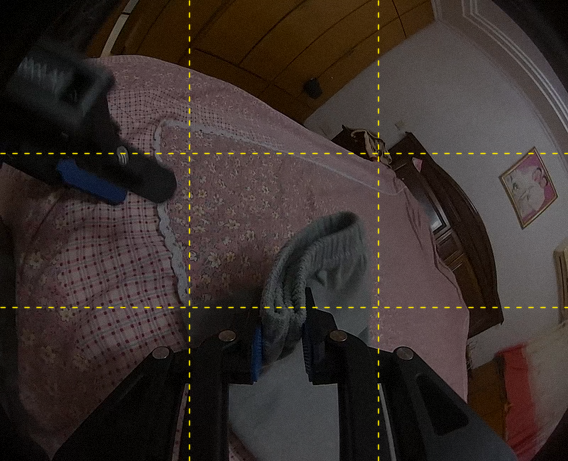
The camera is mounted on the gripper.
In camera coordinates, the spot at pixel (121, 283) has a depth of 10 cm.
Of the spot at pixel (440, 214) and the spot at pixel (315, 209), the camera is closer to the spot at pixel (315, 209).
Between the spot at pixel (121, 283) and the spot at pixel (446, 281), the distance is 179 cm.
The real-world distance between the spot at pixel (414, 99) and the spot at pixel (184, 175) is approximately 247 cm.
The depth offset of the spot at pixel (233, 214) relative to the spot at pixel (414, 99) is -140 cm.
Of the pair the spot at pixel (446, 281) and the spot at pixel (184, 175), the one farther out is the spot at pixel (446, 281).
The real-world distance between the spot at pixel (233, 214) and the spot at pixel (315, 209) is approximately 16 cm.
